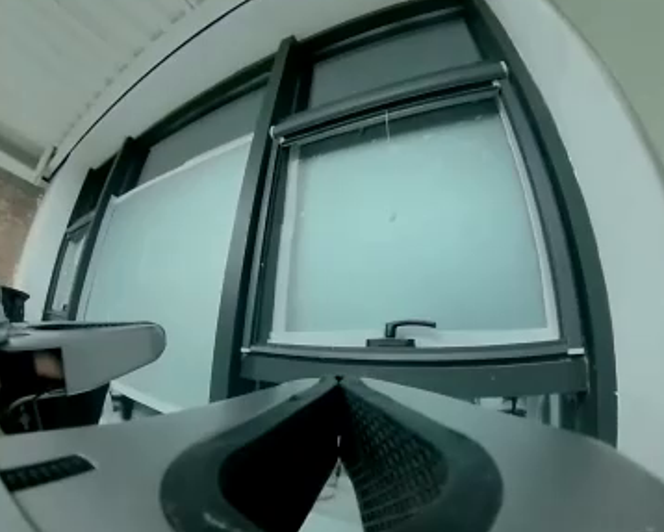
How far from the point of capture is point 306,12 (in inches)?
41.07

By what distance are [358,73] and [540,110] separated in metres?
0.870

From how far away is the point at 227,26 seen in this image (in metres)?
1.106

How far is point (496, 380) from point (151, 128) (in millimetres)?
2510

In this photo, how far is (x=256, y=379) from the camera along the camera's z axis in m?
0.757

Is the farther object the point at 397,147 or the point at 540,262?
the point at 397,147

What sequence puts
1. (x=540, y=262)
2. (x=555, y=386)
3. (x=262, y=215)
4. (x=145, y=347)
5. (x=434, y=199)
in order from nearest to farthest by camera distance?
(x=145, y=347)
(x=555, y=386)
(x=540, y=262)
(x=434, y=199)
(x=262, y=215)

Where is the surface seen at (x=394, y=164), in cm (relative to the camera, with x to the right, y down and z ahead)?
(19.4, -31.7, 82.5)

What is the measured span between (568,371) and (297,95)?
1.379m

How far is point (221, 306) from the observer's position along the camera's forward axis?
82.1cm

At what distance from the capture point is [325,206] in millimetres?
899

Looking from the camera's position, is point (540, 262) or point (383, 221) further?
point (383, 221)

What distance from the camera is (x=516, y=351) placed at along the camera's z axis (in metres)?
0.500

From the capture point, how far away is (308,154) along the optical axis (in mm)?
997

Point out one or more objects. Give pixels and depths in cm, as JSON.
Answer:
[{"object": "handle", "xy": [390, 329], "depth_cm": 66.8}]

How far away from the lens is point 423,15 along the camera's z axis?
3.214 feet

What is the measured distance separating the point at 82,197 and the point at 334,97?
8.845ft

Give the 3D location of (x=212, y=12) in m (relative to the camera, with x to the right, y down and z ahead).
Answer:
(-0.676, -1.383, 1.123)
